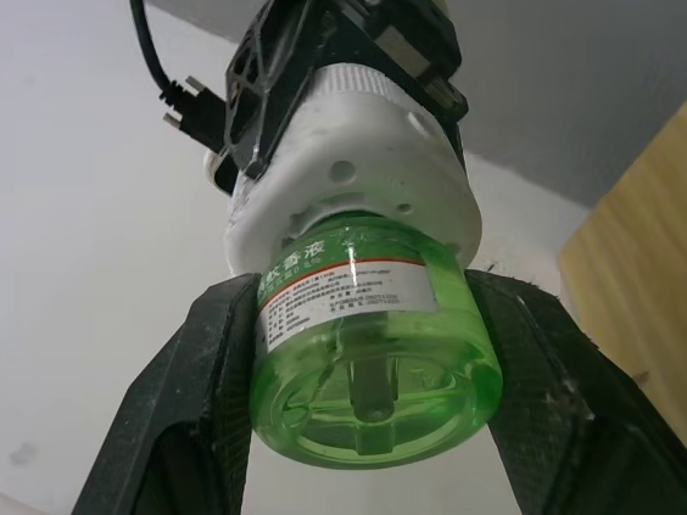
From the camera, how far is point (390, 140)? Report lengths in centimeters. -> 9.2 centimetres
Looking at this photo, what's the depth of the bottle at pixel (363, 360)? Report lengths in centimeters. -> 7.0 centimetres
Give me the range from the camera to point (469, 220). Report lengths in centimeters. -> 10.7 centimetres
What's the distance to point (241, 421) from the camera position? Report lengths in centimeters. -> 7.1 centimetres
